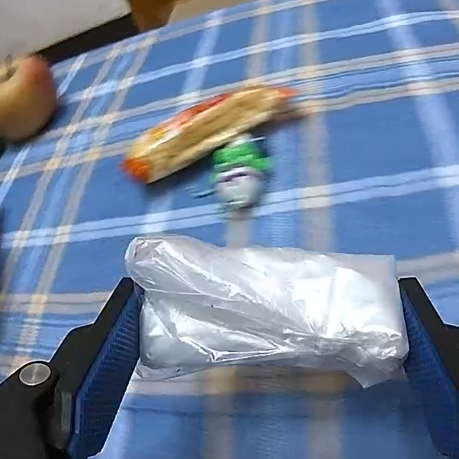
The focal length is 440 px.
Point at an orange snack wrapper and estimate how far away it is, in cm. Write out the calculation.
Pixel: (202, 128)
Endpoints: (125, 170), (277, 86)
Size in pixels = √((277 − 125)² + (170 − 86)²) = 174 px
Actual size ≈ 9.4 cm
Distance from the camera = focal length × actual size ÷ size in pixels = 440 × 9.4 ÷ 174 = 23.8 cm
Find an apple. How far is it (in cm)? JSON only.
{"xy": [19, 96], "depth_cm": 30.1}
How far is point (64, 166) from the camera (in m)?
0.286
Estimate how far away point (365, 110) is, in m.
0.241
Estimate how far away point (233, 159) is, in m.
0.216
